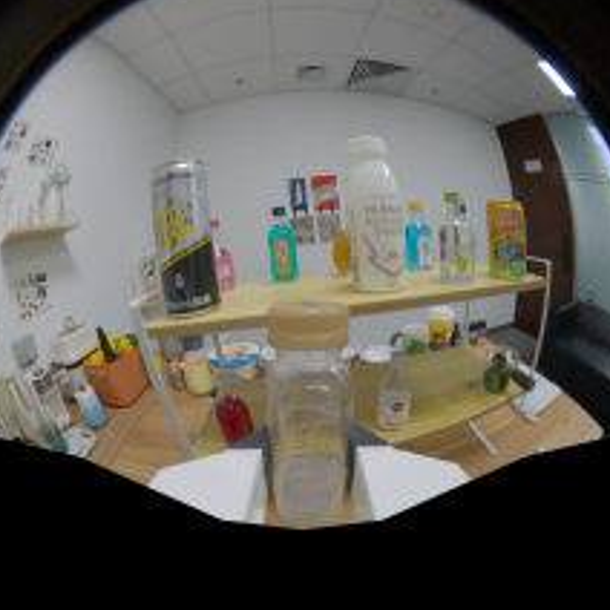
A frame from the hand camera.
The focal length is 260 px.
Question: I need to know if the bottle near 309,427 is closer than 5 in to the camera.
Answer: yes

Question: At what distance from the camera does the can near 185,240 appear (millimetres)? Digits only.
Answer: 188

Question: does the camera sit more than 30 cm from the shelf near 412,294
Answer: no

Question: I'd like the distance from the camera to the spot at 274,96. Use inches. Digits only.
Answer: 65.0

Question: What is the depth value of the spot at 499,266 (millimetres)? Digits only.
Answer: 225

